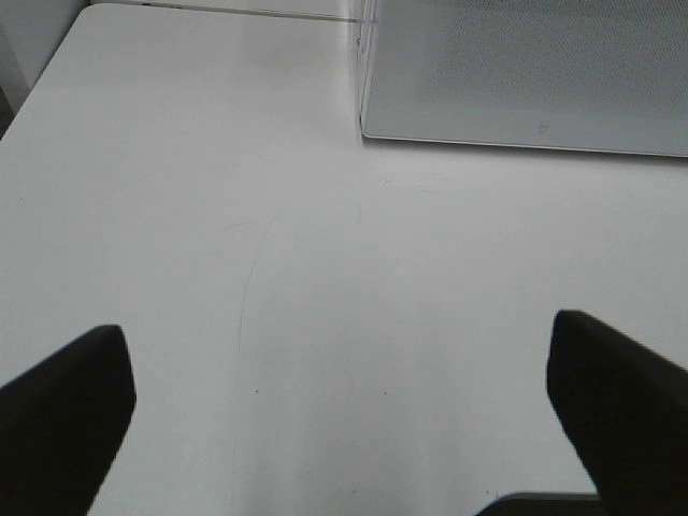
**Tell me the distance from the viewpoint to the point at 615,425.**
98 millimeters

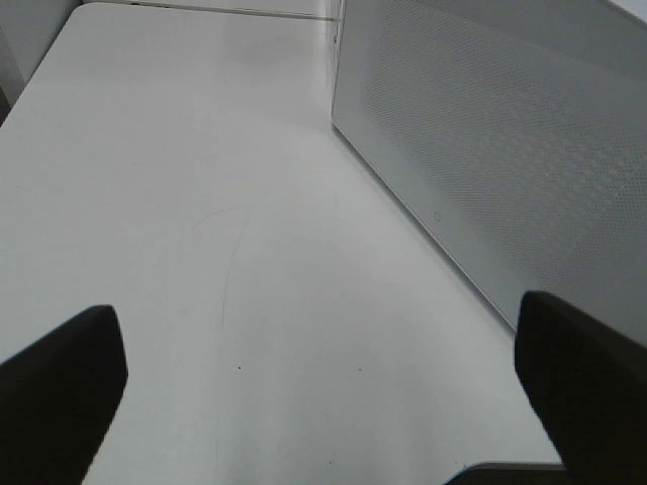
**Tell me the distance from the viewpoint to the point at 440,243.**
445 millimeters

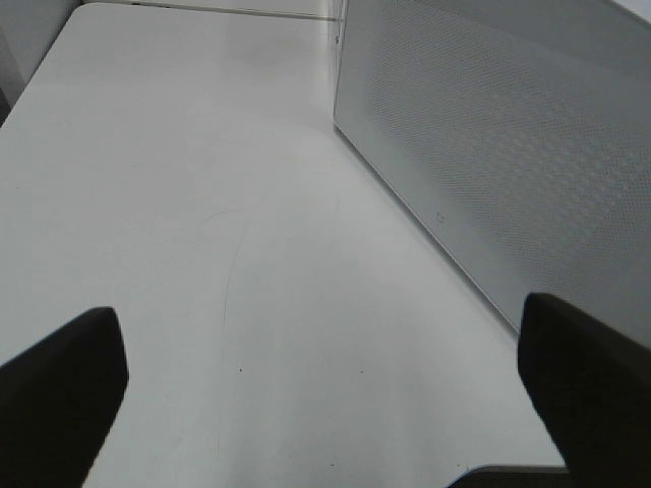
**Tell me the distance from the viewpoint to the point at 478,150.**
363 millimeters

